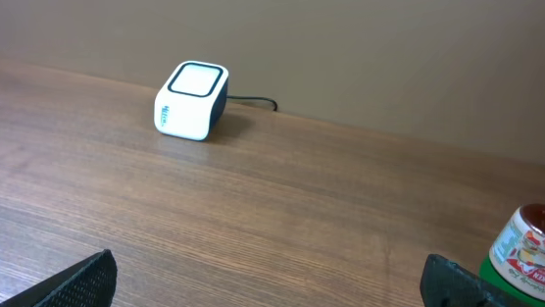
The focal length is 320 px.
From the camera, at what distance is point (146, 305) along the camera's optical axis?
0.834 feet

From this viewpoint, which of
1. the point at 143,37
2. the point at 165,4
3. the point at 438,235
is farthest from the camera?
the point at 143,37

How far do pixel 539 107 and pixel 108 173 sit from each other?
0.669 m

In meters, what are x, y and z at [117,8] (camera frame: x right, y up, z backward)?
(-0.292, 0.273, -0.588)

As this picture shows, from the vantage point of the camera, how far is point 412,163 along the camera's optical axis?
1.670 feet

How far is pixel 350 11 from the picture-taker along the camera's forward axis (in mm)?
512

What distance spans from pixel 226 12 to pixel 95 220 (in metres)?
0.403

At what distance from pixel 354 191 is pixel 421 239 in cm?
9.9

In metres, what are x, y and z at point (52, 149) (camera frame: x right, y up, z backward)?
(-0.298, 0.005, -0.423)

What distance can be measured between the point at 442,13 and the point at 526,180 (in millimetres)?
299

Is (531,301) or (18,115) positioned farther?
(18,115)

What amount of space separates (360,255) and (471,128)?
385 mm

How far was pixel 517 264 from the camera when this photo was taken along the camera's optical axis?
0.282 meters

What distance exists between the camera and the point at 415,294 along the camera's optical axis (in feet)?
0.968

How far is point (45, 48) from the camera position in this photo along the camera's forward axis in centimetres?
66.4

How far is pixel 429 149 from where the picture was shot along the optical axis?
0.563 meters

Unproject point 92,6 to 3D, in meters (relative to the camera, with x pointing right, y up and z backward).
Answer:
(-0.343, 0.281, -0.596)

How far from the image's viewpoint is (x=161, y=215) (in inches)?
13.51

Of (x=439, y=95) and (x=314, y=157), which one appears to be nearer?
(x=314, y=157)

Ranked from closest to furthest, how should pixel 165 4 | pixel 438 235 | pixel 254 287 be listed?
pixel 254 287 < pixel 438 235 < pixel 165 4

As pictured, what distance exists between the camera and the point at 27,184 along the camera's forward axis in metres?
0.357

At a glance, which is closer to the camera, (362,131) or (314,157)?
(314,157)

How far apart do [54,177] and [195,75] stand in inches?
9.70
